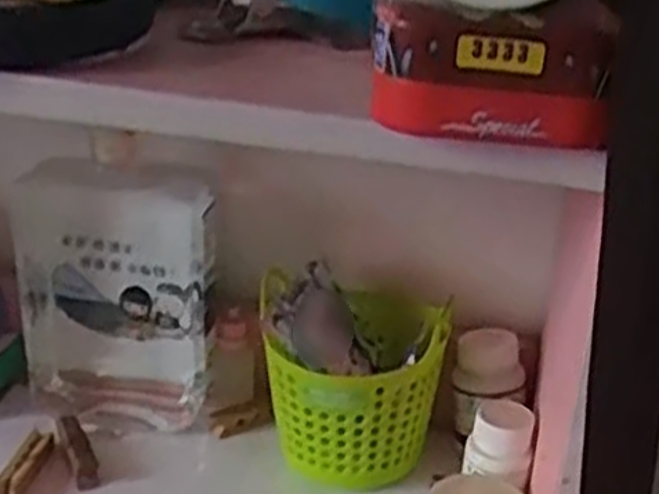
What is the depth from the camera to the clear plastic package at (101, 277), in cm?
59.2
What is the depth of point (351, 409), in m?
0.543
